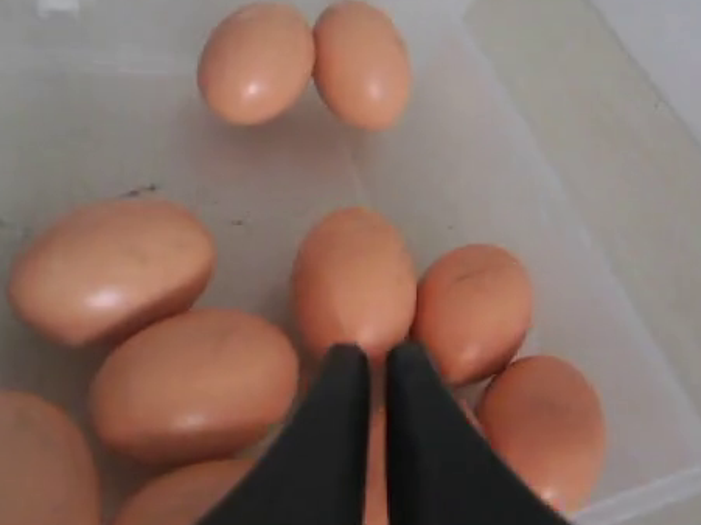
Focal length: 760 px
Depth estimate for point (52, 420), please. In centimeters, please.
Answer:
~19.0 centimeters.
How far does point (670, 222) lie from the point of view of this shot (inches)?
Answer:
~16.9 inches.
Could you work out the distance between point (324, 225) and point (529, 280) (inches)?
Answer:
~3.1 inches.
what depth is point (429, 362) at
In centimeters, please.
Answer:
~10.8 centimeters.
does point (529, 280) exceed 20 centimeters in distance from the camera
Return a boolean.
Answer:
True
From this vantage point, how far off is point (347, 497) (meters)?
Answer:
~0.079 meters.
